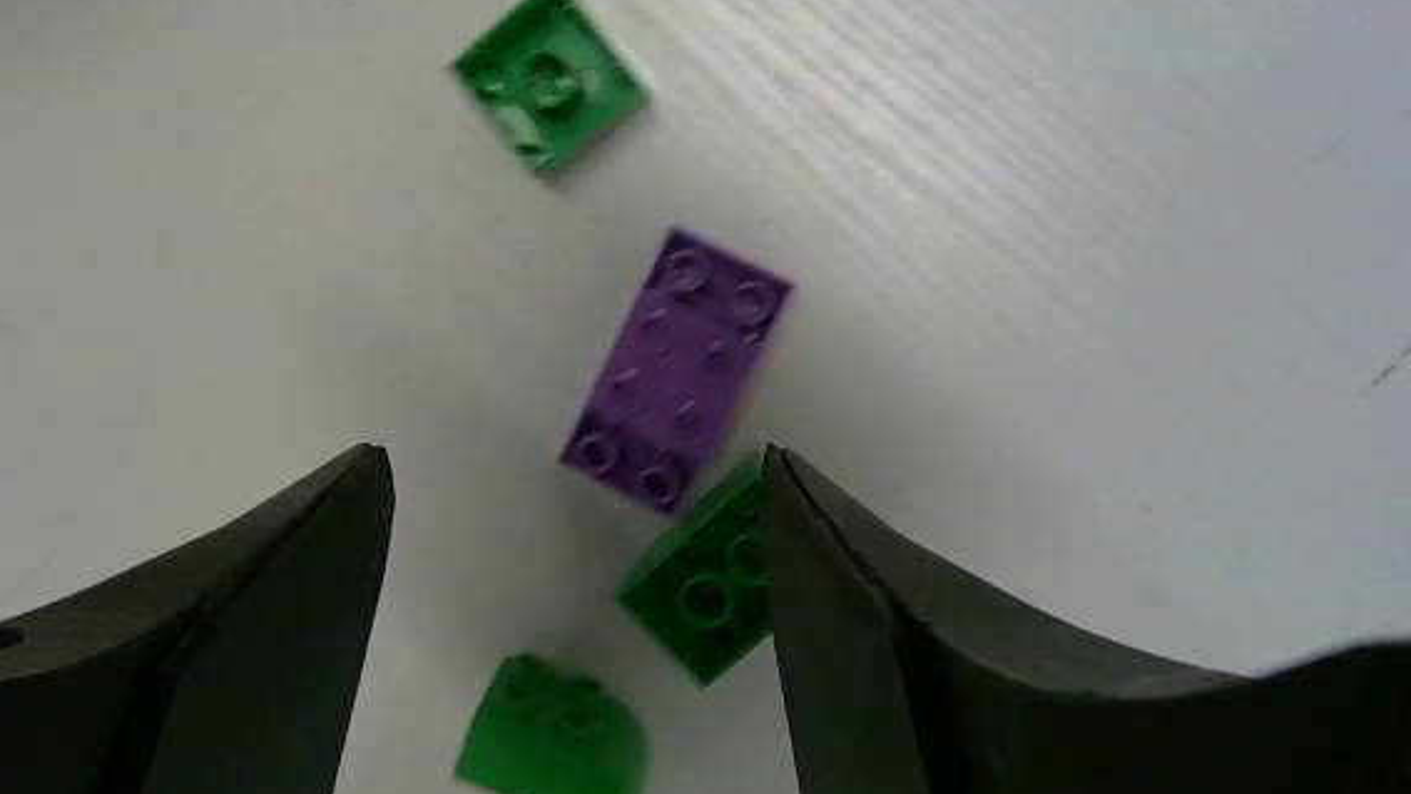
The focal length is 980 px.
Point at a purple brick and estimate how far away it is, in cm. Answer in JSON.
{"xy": [650, 429], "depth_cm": 22.8}
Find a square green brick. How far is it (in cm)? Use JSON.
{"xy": [546, 75], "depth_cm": 21.9}
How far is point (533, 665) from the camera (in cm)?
25.7
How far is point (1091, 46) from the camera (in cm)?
21.8
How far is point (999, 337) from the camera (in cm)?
23.2
